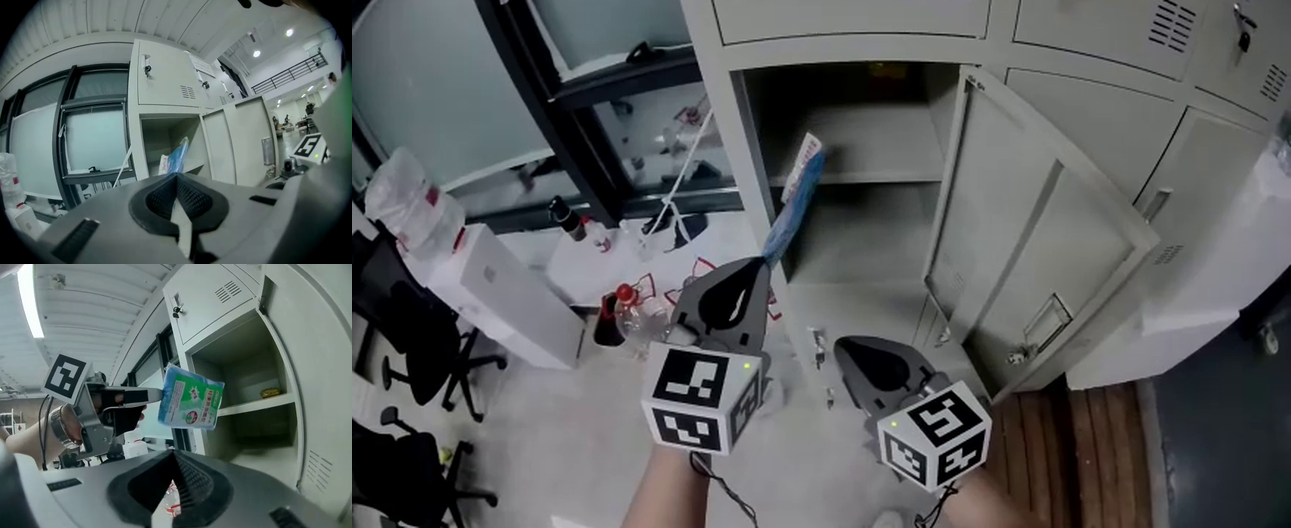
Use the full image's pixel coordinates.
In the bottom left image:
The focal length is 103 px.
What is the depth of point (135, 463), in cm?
6.7
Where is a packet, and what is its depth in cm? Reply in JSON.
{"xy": [190, 396], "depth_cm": 20.5}
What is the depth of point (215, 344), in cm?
30.9
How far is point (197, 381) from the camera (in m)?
0.204
